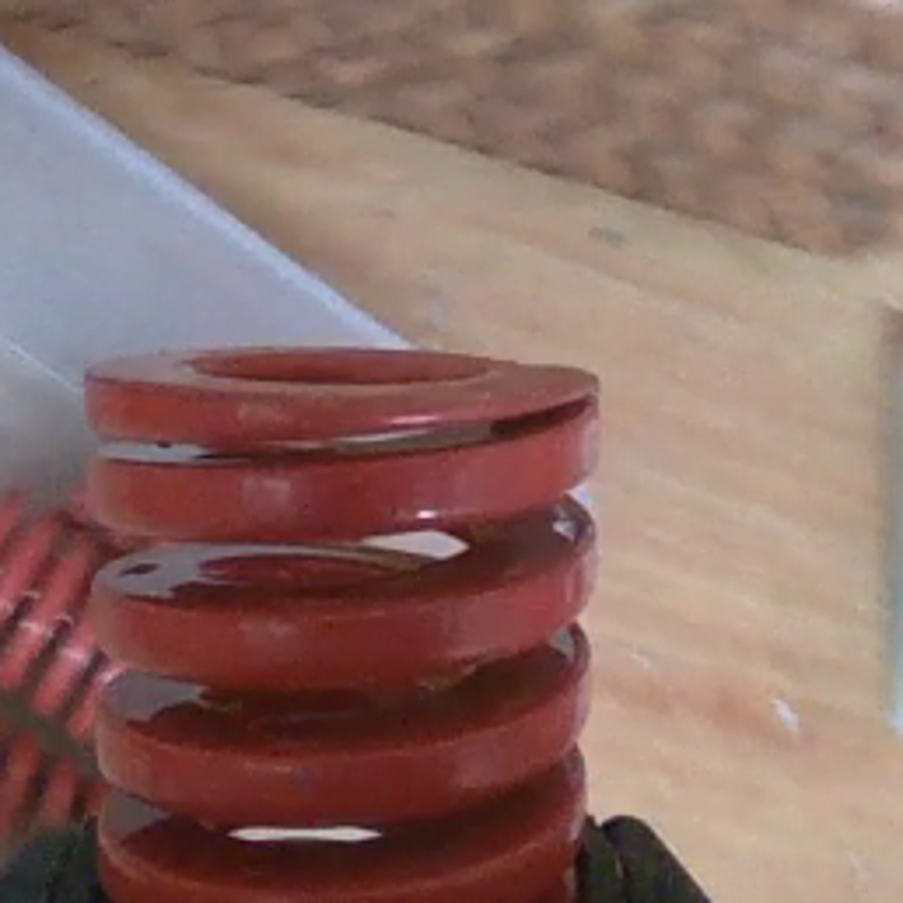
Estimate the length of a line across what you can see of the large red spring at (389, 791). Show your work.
True size ≈ 2.5 cm
Edge pixels: (110, 791), (579, 791)
Size in the image = 579 − 110 = 469 px
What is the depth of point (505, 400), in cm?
6.7
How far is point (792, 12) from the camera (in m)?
0.26
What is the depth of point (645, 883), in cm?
7.8
